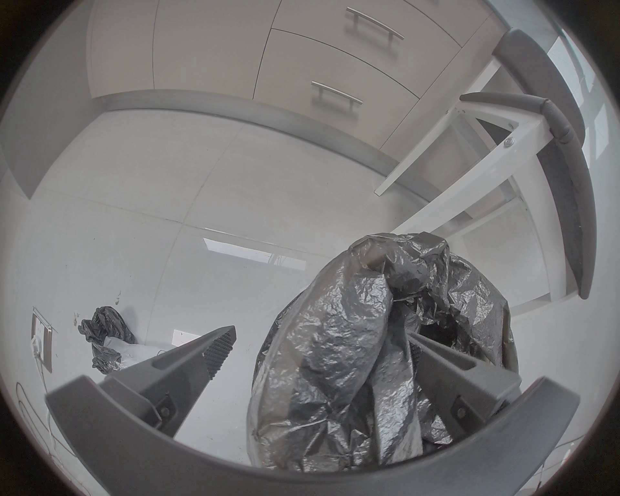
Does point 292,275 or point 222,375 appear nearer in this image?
point 222,375

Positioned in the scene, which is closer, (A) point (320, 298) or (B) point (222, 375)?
(A) point (320, 298)

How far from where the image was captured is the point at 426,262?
87 mm

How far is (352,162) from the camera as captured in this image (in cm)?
61.6

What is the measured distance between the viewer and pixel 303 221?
40.4cm

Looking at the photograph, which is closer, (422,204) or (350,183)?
(350,183)

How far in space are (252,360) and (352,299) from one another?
27.2cm

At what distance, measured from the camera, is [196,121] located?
1.389 feet

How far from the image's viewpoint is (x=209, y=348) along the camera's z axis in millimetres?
62

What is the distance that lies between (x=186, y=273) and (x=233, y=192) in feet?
0.698

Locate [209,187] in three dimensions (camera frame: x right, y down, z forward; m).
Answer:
(-0.238, -0.143, 0.348)

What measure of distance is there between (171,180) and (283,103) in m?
0.385

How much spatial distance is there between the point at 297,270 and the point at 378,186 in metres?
0.495

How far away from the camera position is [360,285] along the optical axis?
7.3cm

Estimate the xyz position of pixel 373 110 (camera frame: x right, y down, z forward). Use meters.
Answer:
(0.193, -0.418, 0.398)

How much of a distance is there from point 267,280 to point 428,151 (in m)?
0.677

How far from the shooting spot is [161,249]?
0.258 meters

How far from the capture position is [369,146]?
0.523 metres

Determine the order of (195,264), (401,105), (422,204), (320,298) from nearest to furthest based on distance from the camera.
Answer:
(320,298), (195,264), (401,105), (422,204)

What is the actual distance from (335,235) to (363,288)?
0.357 meters

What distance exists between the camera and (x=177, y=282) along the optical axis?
0.249m

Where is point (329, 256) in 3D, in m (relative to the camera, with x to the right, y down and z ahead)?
(0.048, 0.019, 0.391)

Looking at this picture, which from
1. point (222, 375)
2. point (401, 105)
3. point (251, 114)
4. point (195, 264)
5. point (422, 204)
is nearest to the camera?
point (222, 375)
